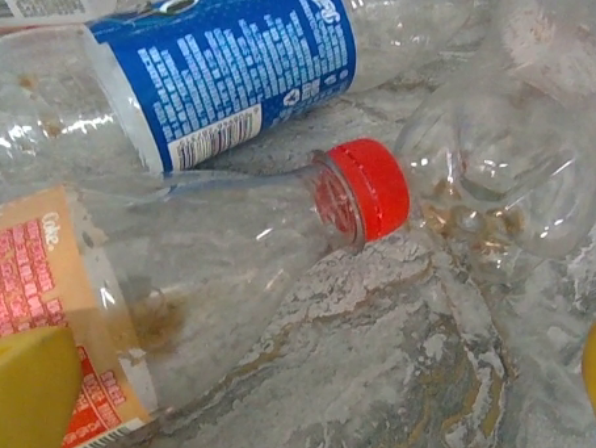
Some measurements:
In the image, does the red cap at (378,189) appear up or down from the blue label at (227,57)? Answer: down
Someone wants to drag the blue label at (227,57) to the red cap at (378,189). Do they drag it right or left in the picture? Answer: right
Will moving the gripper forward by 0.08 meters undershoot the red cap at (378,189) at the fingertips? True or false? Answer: false
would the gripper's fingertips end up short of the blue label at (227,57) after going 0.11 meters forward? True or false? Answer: false
